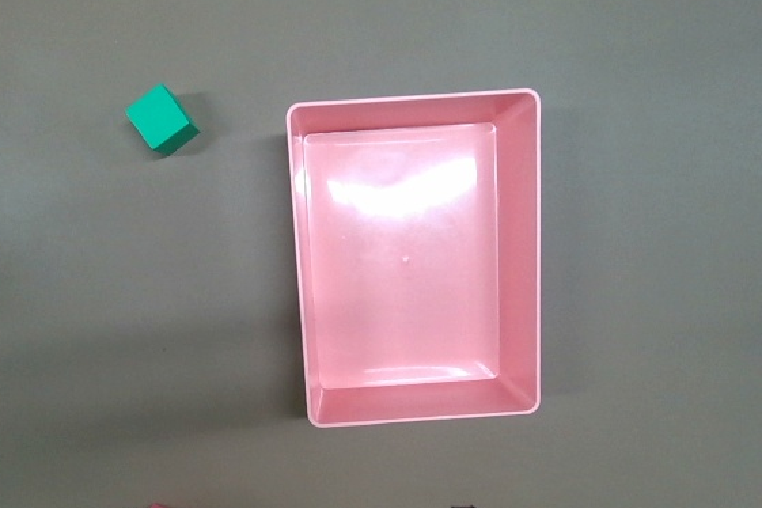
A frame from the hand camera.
**Question:** If the camera had to face away from the green cube @ (156, 114), which way would it rotate, right or left?
**Answer:** right

**Question:** If the green cube @ (156, 114) were slid straight up to the top edge of the photo, would it still be in the right half?
**Answer:** no

